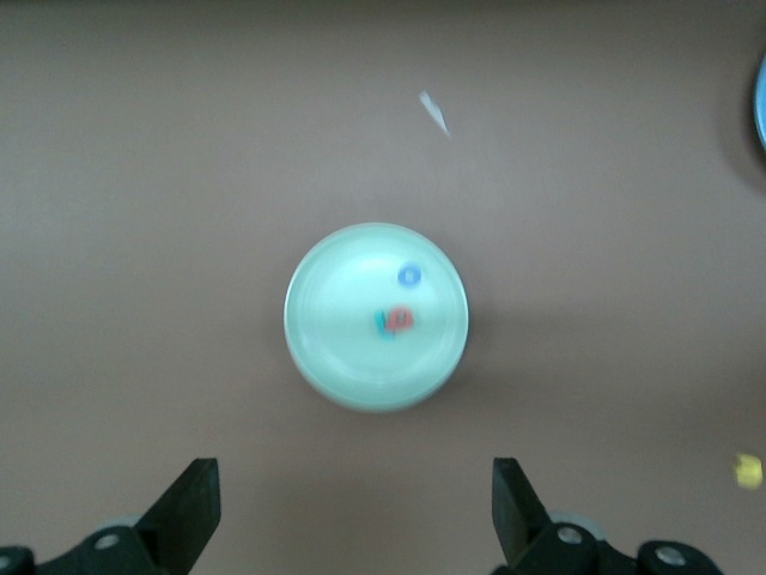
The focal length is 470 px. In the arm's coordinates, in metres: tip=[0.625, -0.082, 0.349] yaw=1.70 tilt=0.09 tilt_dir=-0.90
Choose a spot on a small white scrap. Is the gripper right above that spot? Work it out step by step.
Small white scrap: at (433, 113)
Where the gripper would land: (403, 305)
Offset right in the image ≈ 0.034 m
Offset up in the image ≈ 0.205 m
Image right, in the arm's axes = (cos(yaw), sin(yaw)) = (cos(1.70), sin(1.70)) = (-0.129, 0.992)
Image up, in the arm's axes = (-sin(yaw), cos(yaw)) = (-0.992, -0.129)
Move = offset right · image right + offset up · image up = 0.034 · (-0.129, 0.992) + 0.205 · (-0.992, -0.129) = (-0.208, 0.007) m
New position = tip + move = (0.625, -0.082) + (-0.208, 0.007) = (0.417, -0.075) m
Length of the move = √((-0.208)² + 0.007²) = 0.208 m
Lined up (within 0.02 m)? 0.208 ≥ 0.02, so no
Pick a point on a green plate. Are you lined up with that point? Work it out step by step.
Green plate: at (329, 359)
Where the gripper would land: (403, 305)
Offset right in the image ≈ -0.083 m
Offset up in the image ≈ -0.060 m
Image right, in the arm's axes = (cos(yaw), sin(yaw)) = (cos(1.70), sin(1.70)) = (-0.129, 0.992)
Image up, in the arm's axes = (-sin(yaw), cos(yaw)) = (-0.992, -0.129)
Move = offset right · image right + offset up · image up = -0.083 · (-0.129, 0.992) + (-0.060) · (-0.992, -0.129) = (0.070, -0.075) m
New position = tip + move = (0.625, -0.082) + (0.070, -0.075) = (0.695, -0.157) m
Length of the move = √(0.070² + (-0.075)²) = 0.103 m
Lined up (within 0.02 m)? 0.103 ≥ 0.02, so no
